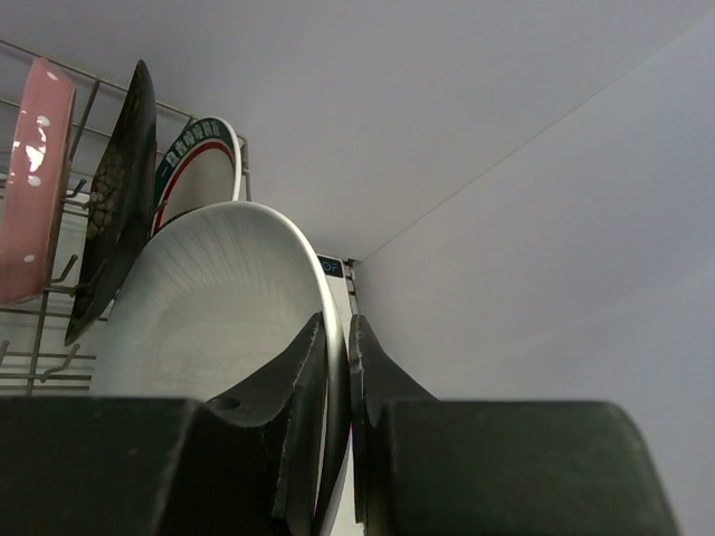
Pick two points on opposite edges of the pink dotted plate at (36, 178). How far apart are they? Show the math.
Actual size ~ 17.1 cm
Opposite edges: (17, 301), (54, 65)
Size in pixels = sqrt((54 - 17)**2 + (301 - 65)**2) = 239 px
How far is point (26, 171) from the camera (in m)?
0.270
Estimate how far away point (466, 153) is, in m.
0.581
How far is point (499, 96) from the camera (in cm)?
50.3
